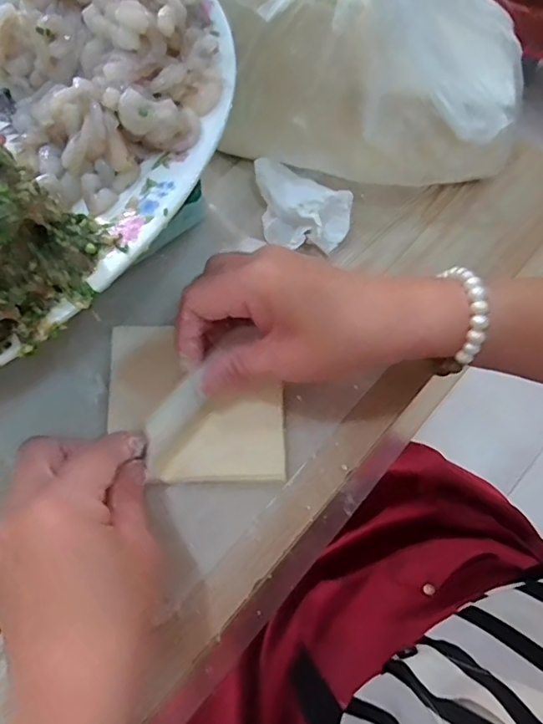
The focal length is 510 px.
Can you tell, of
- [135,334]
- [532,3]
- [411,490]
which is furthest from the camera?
[532,3]

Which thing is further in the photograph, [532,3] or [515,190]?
[532,3]

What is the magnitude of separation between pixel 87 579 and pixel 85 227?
0.149 metres

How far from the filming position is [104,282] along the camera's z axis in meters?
0.222

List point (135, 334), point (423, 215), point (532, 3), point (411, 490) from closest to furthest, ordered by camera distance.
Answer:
point (135, 334) < point (423, 215) < point (411, 490) < point (532, 3)

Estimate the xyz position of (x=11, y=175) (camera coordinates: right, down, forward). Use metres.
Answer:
(-0.103, -0.073, 0.203)

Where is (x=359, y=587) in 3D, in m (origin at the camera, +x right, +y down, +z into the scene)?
(0.075, 0.191, 0.437)

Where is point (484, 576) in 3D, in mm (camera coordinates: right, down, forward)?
(155, 156, 375)

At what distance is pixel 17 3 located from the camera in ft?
0.891

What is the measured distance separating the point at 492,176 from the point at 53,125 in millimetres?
291

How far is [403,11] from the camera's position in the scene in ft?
0.900

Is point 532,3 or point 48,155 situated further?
point 532,3

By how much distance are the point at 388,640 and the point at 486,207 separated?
12.49 inches

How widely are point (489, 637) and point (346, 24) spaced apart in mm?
338

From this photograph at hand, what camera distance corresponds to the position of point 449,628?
1.009 ft

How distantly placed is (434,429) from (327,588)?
2.474ft

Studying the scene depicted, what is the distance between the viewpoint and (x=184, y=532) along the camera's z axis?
0.282 metres

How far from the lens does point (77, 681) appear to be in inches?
7.57

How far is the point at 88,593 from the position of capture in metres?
0.199

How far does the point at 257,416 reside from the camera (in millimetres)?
299

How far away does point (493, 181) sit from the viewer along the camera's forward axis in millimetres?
371

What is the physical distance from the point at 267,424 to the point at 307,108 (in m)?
0.181

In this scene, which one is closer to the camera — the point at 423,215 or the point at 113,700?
the point at 113,700
